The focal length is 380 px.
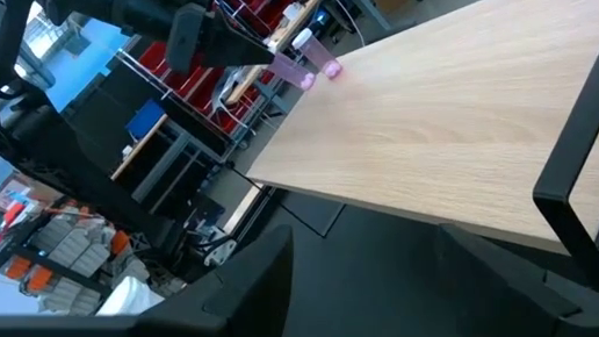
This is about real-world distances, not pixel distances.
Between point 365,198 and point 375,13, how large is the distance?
3.35 meters

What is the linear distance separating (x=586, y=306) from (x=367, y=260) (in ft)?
1.29

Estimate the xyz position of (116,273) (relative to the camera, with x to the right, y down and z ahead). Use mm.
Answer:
(-1231, 712, 2617)

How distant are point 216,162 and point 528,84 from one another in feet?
12.47

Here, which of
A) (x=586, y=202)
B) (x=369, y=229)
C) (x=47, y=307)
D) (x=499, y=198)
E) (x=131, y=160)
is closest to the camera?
(x=586, y=202)

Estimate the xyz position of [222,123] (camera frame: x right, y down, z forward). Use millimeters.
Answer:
(-757, -444, 3813)

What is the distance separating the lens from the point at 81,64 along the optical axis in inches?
140.77

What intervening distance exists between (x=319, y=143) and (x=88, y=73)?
3865 mm

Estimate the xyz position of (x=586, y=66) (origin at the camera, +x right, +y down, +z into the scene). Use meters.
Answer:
(0.140, -0.050, 0.172)

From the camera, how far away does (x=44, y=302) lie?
2.34 meters

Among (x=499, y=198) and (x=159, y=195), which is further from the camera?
(x=159, y=195)

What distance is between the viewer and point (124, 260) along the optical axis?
8.913ft

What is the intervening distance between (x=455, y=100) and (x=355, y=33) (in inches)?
146.18

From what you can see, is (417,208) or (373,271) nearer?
(417,208)

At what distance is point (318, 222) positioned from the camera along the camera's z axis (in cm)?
57.1

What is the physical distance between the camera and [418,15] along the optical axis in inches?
119.00

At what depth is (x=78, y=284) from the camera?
2.37 meters

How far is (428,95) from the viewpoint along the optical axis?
0.869 ft

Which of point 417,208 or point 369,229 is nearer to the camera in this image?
point 417,208

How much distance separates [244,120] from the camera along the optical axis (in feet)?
11.92

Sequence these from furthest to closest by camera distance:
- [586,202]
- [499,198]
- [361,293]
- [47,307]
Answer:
[47,307] > [361,293] > [499,198] > [586,202]

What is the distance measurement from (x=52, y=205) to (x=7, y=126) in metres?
2.63

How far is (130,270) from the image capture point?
2610mm
